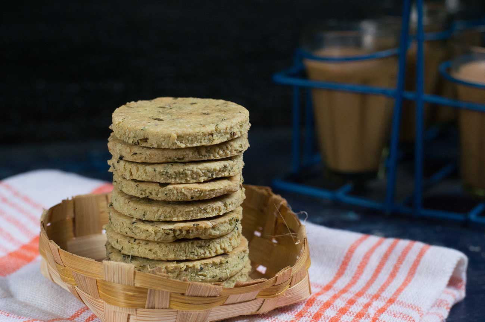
Checking: how far is the basket rim from my camera right now? Roughly is fine.
=> ~35 cm
is the cracker with green flecks at (190, 267) further away than 49 cm from cam
=> No
Work out whether the surface at (118, 242) or the surface at (476, 271) is the more distant one.
=> The surface at (476, 271)
Please tell me the depth of the surface at (218, 123) as seen from the camera. Roughly is fine.
=> ~37 cm
